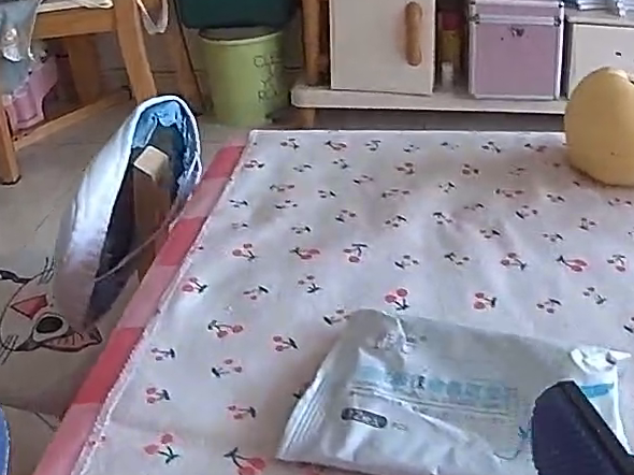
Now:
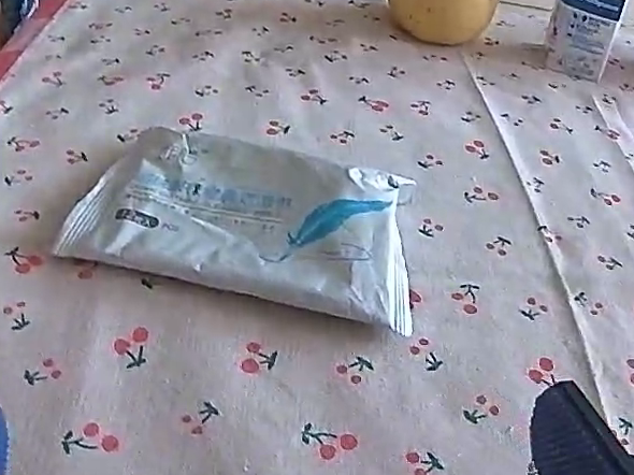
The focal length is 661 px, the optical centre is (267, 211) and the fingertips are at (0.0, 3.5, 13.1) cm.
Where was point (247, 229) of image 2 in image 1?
[477, 424]
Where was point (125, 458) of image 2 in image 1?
out of view
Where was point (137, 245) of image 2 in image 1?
[368, 449]
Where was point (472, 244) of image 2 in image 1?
out of view
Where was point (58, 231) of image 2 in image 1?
[281, 433]
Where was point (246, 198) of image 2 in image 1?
[472, 390]
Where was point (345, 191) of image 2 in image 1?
[569, 374]
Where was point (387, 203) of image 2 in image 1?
[611, 385]
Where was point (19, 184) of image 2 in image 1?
[229, 376]
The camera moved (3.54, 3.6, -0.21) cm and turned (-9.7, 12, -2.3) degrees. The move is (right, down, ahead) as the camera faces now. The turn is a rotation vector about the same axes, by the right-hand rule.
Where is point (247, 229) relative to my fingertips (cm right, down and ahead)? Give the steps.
Match in image 1: (477, 424)
Lens distortion: too large to triangulate
Depth: about 26.7 cm
Right of the camera = (x - centre x) * depth / focal length = (247 - 267) * 26.7 / 661 = -0.8 cm
Down from the camera = (y - centre y) * depth / focal length = (229 - 211) * 26.7 / 661 = 0.7 cm
Offset = (right, down, depth) - fingertips = (-0.8, 0.7, 26.7) - (0.0, 3.5, 13.1) = (-0.8, -2.8, 13.6) cm
If I closed now, would that point be between the fingertips? no
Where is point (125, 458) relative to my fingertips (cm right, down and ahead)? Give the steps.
Match in image 1: out of view, so can't triangulate
Depth: about 19.7 cm
Right of the camera: about -4.5 cm
Down from the camera: about 7.9 cm
Offset = (right, down, depth) - fingertips = (-4.5, 7.9, 19.7) - (0.0, 3.5, 13.1) = (-4.5, 4.4, 6.6) cm
If I closed now, would that point be between the fingertips? no
